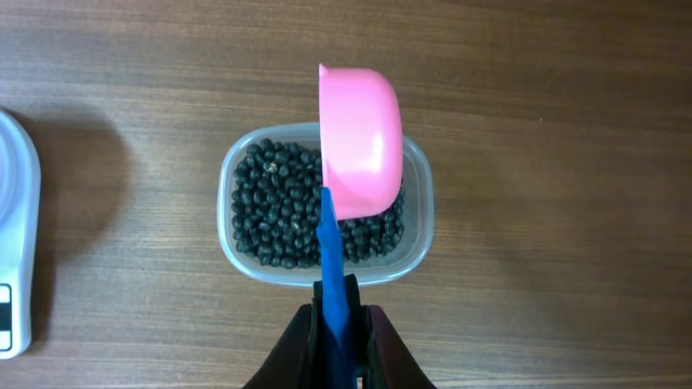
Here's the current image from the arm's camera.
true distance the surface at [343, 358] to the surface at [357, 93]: 3.9 inches
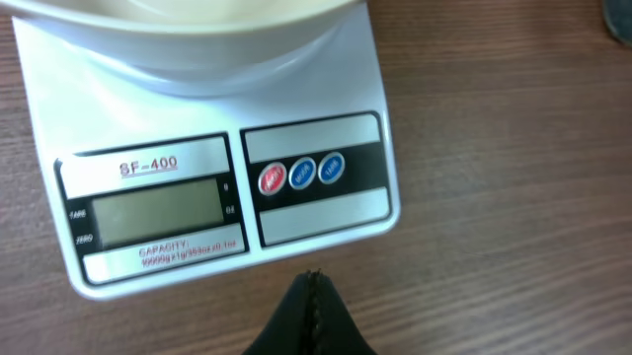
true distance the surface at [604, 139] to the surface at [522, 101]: 2.9 inches
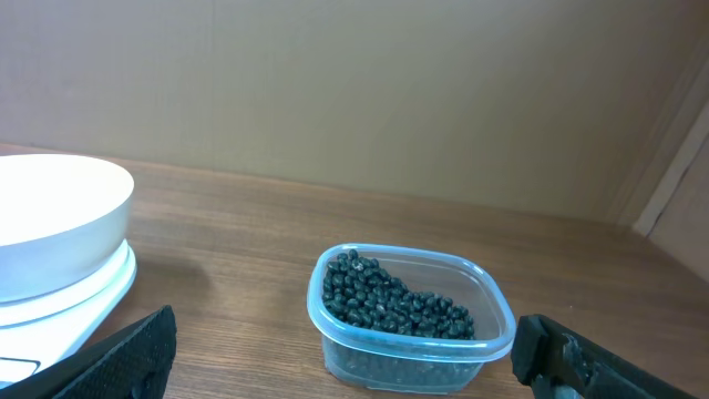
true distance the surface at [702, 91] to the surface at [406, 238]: 21.3 inches
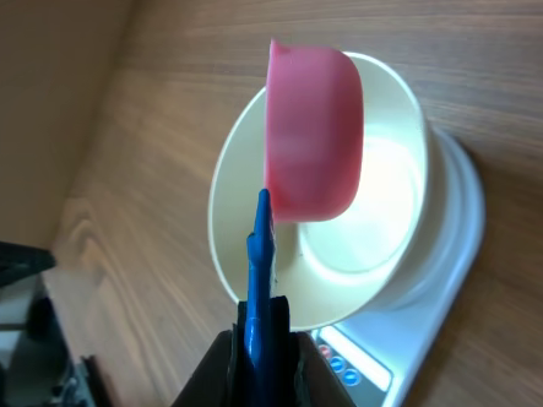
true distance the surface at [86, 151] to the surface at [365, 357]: 30.9 inches
